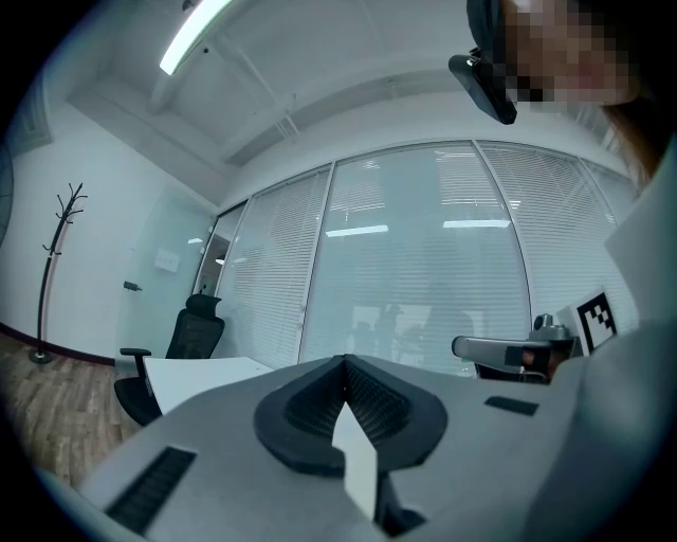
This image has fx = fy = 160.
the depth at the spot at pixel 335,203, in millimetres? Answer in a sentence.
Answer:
The distance from the camera to the spot at pixel 335,203 comes out to 997 mm.
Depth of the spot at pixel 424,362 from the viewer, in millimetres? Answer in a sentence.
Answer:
The scene depth at the spot at pixel 424,362 is 549 mm.
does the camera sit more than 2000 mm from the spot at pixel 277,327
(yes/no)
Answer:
no
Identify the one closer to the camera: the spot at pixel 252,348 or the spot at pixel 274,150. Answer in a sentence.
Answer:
The nearer to the camera, of the spot at pixel 252,348 and the spot at pixel 274,150, is the spot at pixel 252,348.
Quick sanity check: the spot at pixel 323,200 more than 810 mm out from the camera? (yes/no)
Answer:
yes
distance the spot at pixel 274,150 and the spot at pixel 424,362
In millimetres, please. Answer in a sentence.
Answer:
The spot at pixel 424,362 lies at a distance from the spot at pixel 274,150 of about 2689 mm.
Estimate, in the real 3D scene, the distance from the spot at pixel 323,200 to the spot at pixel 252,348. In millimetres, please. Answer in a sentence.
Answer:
Measured point to point, the spot at pixel 323,200 and the spot at pixel 252,348 are 1102 mm apart.
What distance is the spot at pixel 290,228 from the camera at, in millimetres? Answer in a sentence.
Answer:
Looking through the camera, the spot at pixel 290,228 is about 1109 mm away.
